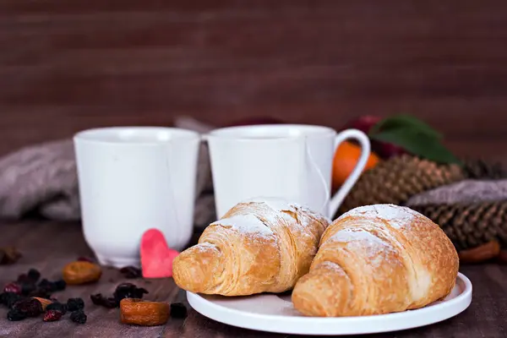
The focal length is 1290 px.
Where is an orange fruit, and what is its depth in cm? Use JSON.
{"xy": [349, 162], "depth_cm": 114.3}
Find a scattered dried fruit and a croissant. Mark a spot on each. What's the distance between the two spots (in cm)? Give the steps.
Scattered dried fruit: at (144, 312), depth ~ 83.2 cm
Croissant: at (378, 264), depth ~ 78.3 cm
Difference across the image ~ 15.0 cm
Depth difference = 83.2 - 78.3 = 4.9 cm
Distance = sqrt(difference across the image**2 + depth difference**2) = sqrt(15.0**2 + 4.9**2) = 15.8 cm
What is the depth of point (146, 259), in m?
0.972
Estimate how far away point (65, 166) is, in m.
1.197
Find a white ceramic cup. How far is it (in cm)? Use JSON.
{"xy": [280, 165], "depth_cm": 96.9}
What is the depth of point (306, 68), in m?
1.541
